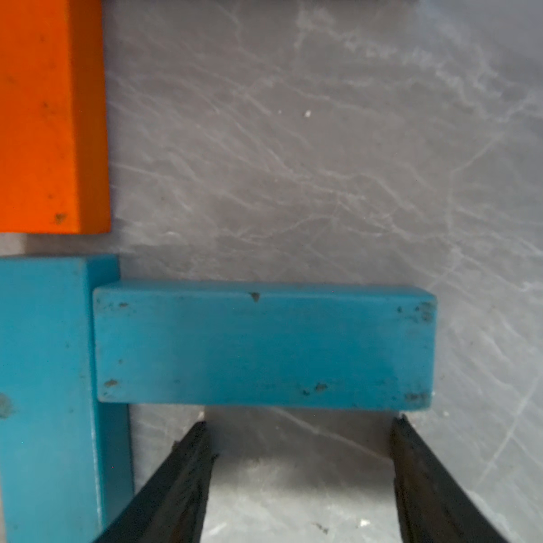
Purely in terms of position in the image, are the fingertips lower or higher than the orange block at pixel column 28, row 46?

Lower.

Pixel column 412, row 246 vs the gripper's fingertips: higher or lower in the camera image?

Higher.

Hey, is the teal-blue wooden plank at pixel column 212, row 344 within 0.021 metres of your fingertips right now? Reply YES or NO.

NO.

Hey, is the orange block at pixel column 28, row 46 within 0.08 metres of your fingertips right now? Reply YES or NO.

NO.

